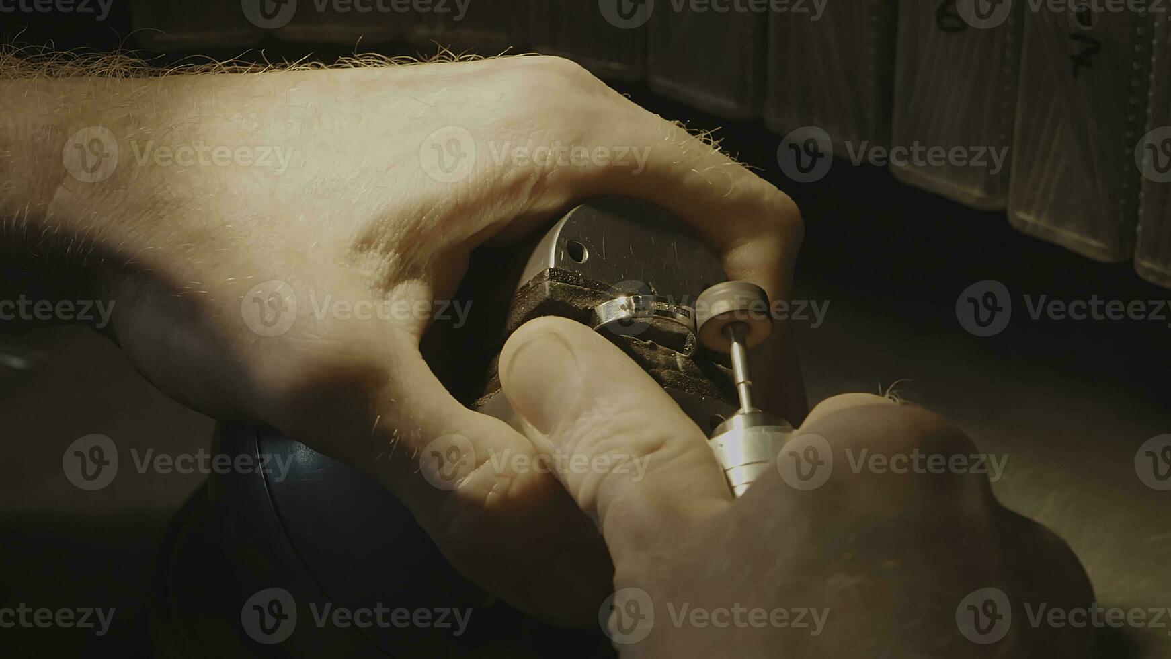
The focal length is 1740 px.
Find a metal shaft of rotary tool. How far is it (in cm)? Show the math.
Location: (740, 364)
Edge pixels: (735, 323), (746, 412)
Size in pixels = √((746 - 735)² + (412 - 323)²) = 90 px
Real size ≈ 2.4 cm
Distance = focal length · real size / size in pixels = 1740 · 2.4 / 90 = 46.4 cm
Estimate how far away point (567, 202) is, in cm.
50.4
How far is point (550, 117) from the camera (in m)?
0.512
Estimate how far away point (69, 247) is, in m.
0.497
